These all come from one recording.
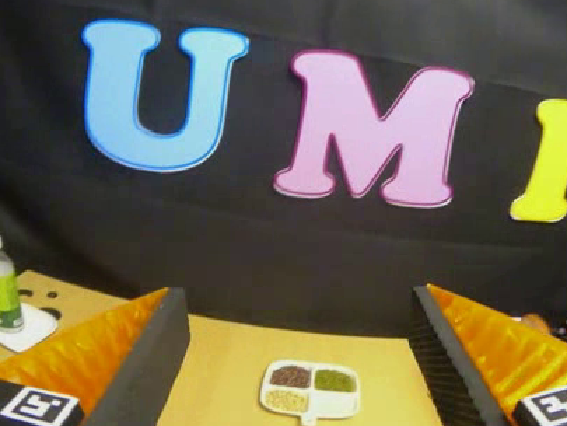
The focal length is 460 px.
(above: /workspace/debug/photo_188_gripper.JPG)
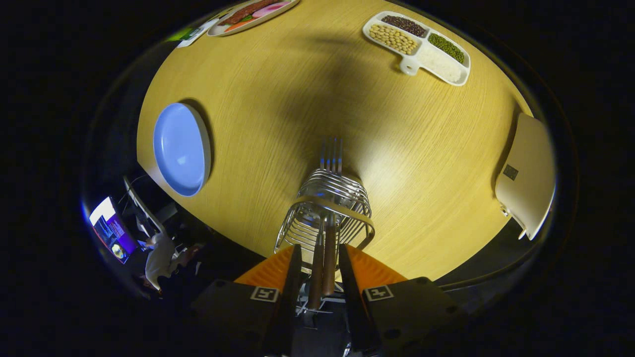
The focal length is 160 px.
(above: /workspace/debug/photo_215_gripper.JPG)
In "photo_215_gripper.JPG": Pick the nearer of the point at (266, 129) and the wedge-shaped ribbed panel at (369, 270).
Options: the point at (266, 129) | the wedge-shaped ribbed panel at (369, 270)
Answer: the wedge-shaped ribbed panel at (369, 270)
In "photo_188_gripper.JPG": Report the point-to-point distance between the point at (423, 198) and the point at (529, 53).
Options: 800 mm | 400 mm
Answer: 400 mm
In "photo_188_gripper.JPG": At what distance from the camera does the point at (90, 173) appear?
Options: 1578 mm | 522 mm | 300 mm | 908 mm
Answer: 908 mm
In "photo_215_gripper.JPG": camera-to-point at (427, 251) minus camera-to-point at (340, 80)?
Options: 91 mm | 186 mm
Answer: 91 mm
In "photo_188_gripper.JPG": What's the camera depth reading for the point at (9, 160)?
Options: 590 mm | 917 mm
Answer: 917 mm
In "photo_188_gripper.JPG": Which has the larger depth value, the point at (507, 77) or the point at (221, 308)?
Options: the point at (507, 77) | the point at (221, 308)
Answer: the point at (221, 308)
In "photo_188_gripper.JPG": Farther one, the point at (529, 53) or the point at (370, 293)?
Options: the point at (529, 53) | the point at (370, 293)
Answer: the point at (370, 293)
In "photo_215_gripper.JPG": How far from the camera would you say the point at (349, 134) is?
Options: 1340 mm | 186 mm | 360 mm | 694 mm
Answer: 186 mm
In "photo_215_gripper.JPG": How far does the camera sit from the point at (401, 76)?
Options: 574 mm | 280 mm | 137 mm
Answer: 137 mm
